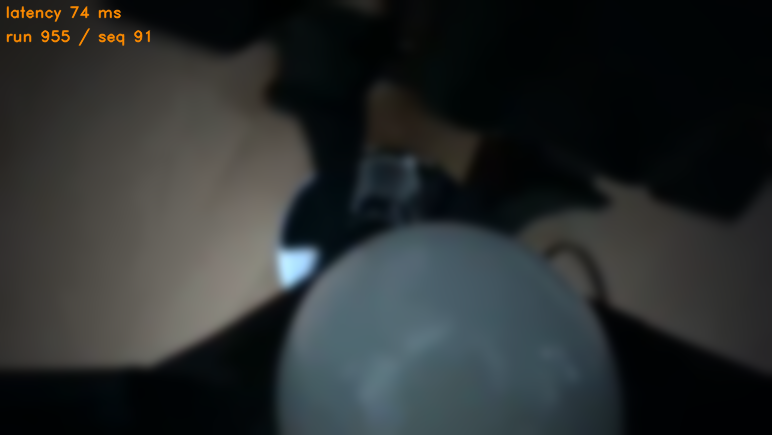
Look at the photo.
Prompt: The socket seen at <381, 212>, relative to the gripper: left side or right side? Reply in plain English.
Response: Left, as far as I can tell.

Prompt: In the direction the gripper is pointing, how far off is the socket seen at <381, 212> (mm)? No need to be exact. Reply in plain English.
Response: 69mm from the fingertips.

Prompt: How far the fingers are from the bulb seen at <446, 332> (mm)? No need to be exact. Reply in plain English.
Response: About 46mm.

